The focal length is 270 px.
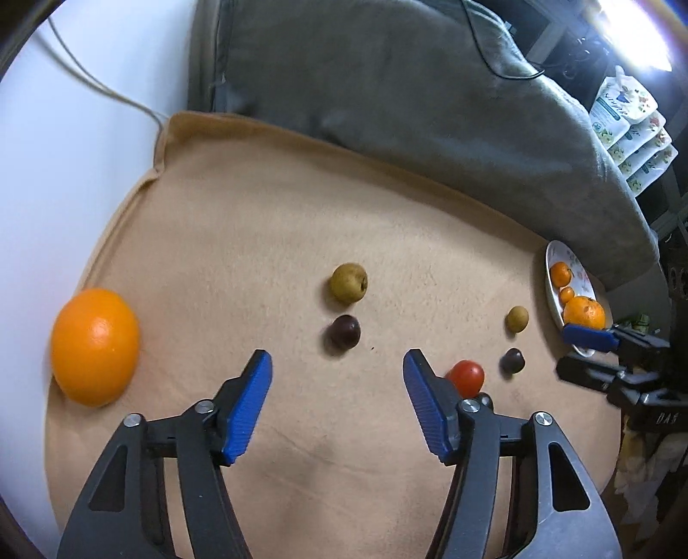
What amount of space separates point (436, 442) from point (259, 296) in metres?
0.15

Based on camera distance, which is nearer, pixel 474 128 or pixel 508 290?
pixel 474 128

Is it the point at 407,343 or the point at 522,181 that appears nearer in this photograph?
the point at 407,343

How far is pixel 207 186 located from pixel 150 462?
8.56 inches

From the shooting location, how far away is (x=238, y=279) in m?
0.18

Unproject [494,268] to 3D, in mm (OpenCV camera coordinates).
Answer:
(175, -18, 262)

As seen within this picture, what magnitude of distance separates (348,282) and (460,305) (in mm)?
116

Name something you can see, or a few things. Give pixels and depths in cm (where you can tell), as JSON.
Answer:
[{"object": "big orange", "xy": [94, 346]}, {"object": "dark plum", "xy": [343, 331], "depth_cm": 17.5}, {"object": "greenish fruit", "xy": [348, 282], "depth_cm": 18.5}]

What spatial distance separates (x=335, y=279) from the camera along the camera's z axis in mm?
188

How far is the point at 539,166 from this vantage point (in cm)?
20.7

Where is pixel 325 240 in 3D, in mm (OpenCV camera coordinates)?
(-11, -36, 215)

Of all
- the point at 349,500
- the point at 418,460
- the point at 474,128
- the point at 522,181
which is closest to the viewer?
the point at 349,500

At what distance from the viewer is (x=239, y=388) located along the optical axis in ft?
0.27

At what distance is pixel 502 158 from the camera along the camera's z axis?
215 millimetres

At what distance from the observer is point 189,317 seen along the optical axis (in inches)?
6.35

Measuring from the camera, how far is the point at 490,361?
0.21 m

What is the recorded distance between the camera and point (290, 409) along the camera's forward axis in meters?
0.16

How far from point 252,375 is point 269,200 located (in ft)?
0.55
